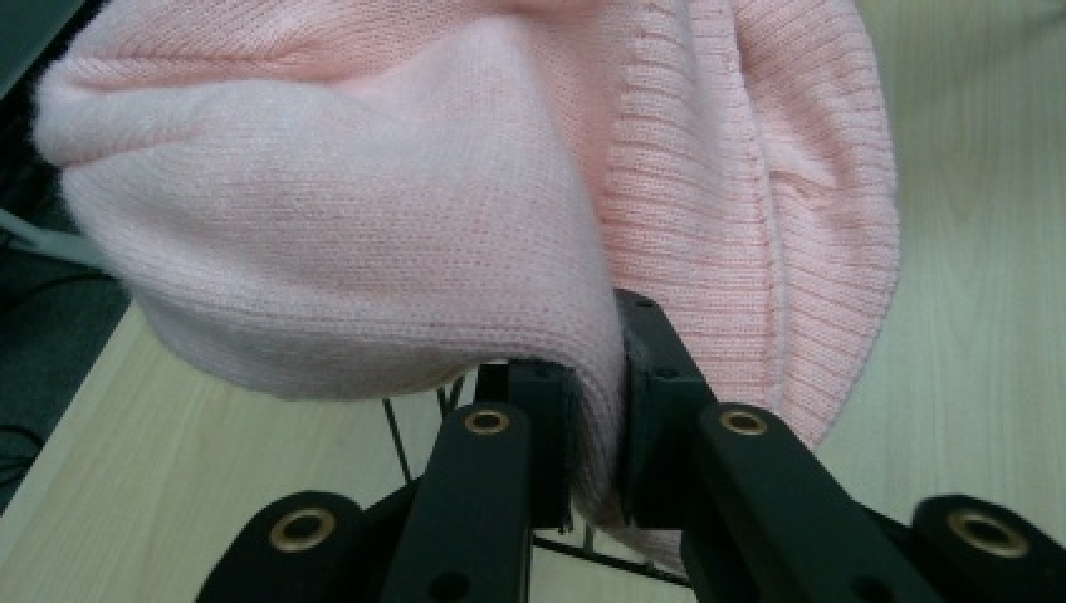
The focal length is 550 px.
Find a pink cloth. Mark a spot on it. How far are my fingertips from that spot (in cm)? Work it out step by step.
Where the fingertips would meet: at (579, 338), depth ≈ 11.4 cm
Pink cloth: at (378, 179), depth ≈ 8.2 cm
Forward = object depth - fingertip depth = 8.2 - 11.4 = -3.2 cm
Right of the fingertips ≈ -3.3 cm
Down from the fingertips ≈ -2.6 cm
Distance = √(forward² + right² + down²) = √((-3.2)² + (-3.3)² + (-2.6)²) = 5.3 cm
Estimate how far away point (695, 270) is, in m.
0.12
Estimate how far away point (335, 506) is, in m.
0.06
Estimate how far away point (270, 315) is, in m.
0.08
